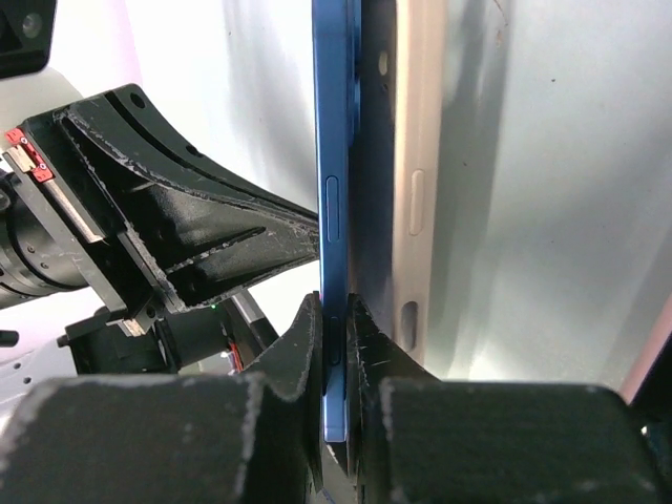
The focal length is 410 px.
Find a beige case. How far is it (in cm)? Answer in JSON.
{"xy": [421, 18], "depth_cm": 9.0}
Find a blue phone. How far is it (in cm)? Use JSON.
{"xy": [337, 18], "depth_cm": 8.8}
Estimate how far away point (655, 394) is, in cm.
8.5
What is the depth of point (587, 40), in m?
0.09
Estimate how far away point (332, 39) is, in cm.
9.0
